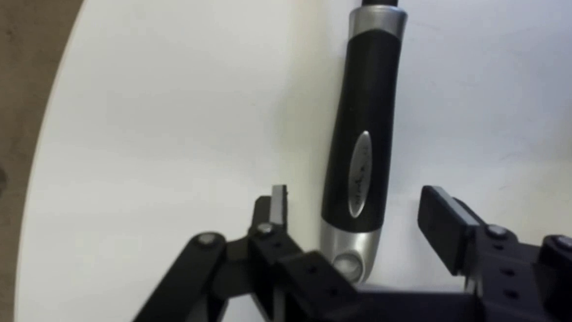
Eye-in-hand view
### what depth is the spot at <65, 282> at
Approximately 20.2 centimetres

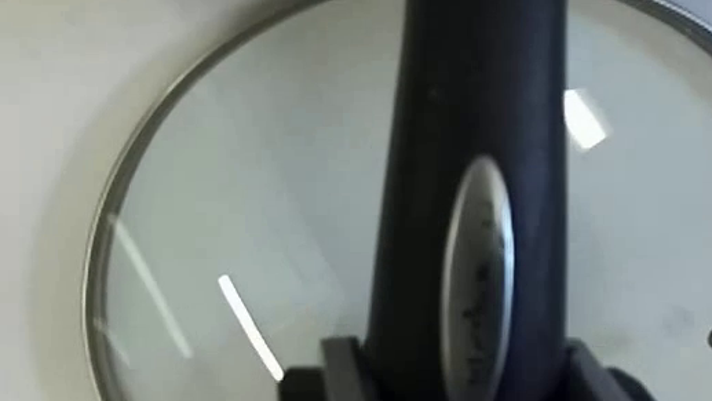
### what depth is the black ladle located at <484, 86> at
Approximately 15.6 centimetres

